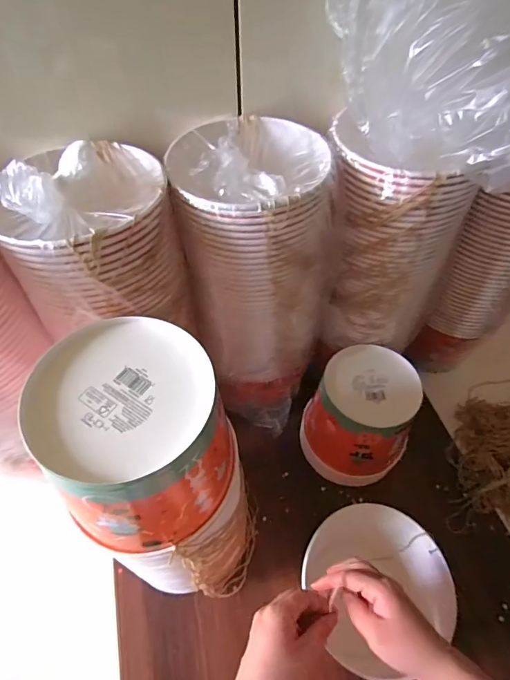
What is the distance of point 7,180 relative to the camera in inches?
13.74

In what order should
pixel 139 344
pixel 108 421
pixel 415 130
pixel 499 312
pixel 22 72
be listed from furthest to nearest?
pixel 499 312 > pixel 22 72 > pixel 415 130 > pixel 139 344 > pixel 108 421

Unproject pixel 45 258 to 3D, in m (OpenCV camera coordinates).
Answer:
(-0.174, -0.068, 0.342)

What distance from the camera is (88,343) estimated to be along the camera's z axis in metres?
0.316

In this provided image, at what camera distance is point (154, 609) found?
55.0 centimetres

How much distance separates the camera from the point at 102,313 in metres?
0.395

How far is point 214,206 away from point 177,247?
0.239 feet

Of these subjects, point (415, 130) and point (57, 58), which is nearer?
point (415, 130)

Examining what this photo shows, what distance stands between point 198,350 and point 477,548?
0.553 meters

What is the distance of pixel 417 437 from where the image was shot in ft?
2.257

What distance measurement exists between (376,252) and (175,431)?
1.032ft

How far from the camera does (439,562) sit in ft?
1.538

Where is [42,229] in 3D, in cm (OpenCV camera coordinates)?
(-17.8, -9.3, 34.5)

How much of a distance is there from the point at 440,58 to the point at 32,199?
35.6cm

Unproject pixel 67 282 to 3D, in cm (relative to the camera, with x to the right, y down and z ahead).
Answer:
(-16.4, -5.0, 35.9)

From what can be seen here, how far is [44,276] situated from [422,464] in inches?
23.90

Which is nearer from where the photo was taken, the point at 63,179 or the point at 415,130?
the point at 63,179

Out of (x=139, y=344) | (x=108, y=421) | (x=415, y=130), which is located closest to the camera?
(x=108, y=421)

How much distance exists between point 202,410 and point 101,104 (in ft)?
1.574

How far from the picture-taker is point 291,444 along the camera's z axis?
0.677 meters

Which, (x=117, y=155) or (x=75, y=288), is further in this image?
(x=117, y=155)

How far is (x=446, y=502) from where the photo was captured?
636 millimetres

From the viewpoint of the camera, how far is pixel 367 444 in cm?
55.2
